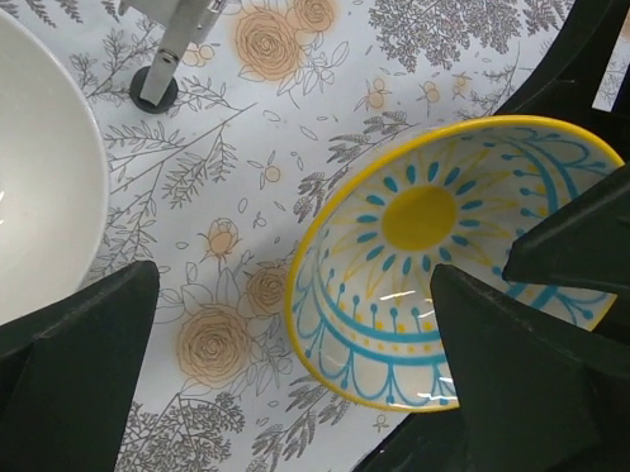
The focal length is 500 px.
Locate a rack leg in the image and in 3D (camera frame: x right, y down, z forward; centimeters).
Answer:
(189, 8), at (-4.1, -7.4, 15.7)

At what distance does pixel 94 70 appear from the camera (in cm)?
23.9

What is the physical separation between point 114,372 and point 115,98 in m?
0.171

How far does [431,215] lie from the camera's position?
0.201m

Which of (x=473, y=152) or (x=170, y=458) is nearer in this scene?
(x=473, y=152)

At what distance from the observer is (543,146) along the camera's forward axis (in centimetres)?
16.1

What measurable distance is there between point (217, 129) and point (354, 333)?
0.445 feet

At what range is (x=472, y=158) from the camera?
0.597ft

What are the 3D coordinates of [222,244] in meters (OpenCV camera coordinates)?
(-0.049, 0.005, 0.262)

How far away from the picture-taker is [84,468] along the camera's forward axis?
3.96 inches

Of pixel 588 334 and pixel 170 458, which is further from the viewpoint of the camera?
pixel 170 458

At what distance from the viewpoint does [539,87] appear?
20.8 centimetres

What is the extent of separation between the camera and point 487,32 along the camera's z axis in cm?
36.6

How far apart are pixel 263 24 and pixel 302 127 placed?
0.064 m

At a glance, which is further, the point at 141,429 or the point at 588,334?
the point at 141,429

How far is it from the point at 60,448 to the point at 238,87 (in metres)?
0.220

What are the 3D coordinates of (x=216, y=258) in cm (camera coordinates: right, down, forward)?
(-5.2, 1.2, 26.0)

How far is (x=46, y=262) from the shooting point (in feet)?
0.552
